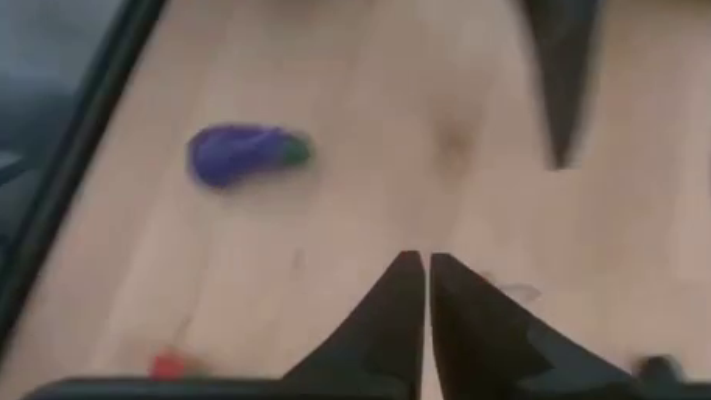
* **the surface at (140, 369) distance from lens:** 29.5 cm.
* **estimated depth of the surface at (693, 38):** 36.0 cm.
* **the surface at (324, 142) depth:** 33.4 cm.
